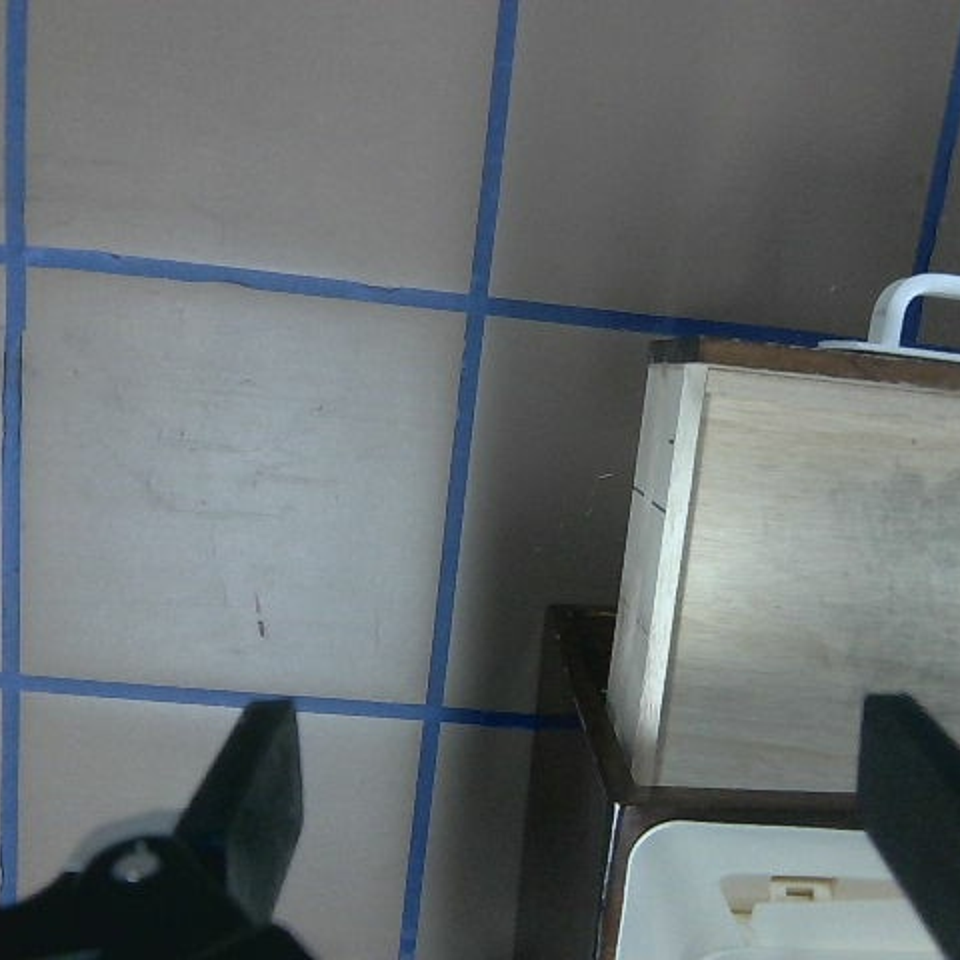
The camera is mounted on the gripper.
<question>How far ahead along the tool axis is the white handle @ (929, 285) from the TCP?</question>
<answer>8.7 inches</answer>
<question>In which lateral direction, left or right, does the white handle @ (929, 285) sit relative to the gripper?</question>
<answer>right</answer>
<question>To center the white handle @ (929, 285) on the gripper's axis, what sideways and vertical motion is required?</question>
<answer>right: 5.7 inches; up: 2.7 inches</answer>
